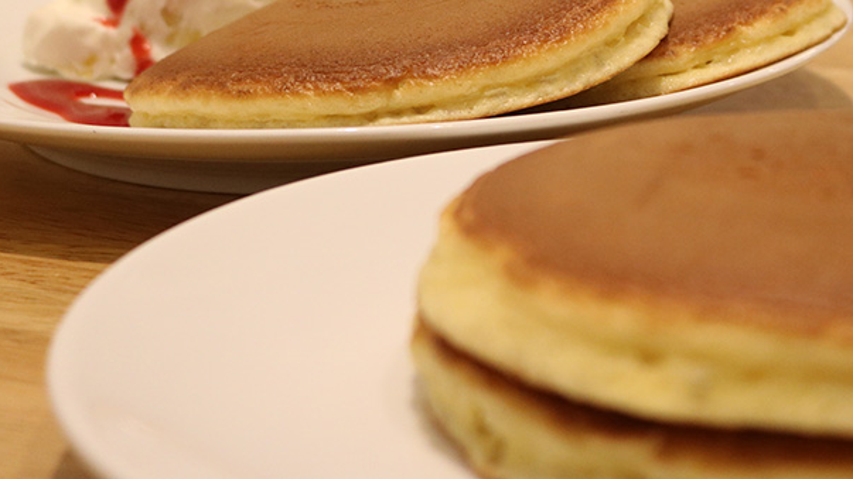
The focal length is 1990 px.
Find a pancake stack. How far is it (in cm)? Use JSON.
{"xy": [487, 40], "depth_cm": 41.4}
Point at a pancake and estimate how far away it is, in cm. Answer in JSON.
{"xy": [831, 276], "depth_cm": 29.1}
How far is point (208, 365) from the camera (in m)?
0.32
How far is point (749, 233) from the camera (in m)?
0.30
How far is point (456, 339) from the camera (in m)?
0.31
